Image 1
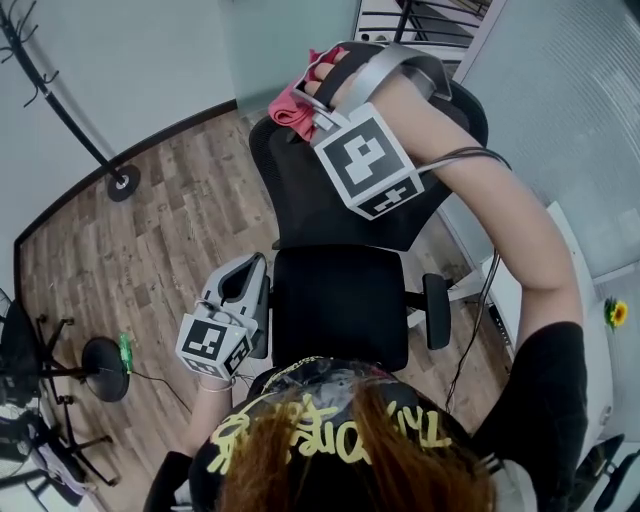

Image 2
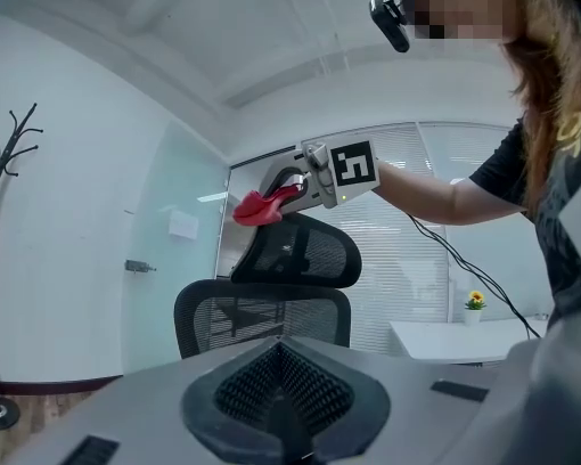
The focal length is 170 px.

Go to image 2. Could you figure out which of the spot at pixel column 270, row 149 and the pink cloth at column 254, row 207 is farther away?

the spot at pixel column 270, row 149

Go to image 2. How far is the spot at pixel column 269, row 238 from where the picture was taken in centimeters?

31.1 cm

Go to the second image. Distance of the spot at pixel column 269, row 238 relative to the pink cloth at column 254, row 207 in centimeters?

7.3 cm

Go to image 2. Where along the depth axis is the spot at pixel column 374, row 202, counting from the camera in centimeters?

122.6 cm

